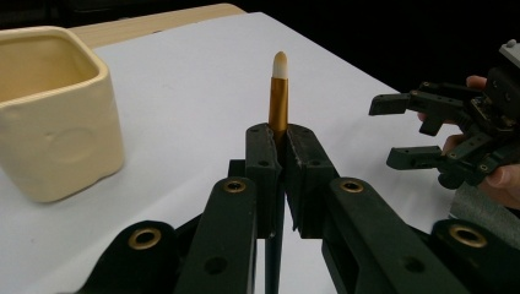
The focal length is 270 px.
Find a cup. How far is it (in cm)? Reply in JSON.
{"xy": [61, 151], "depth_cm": 19.1}
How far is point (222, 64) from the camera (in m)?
0.43
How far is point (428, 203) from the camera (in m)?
0.33
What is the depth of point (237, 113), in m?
0.36
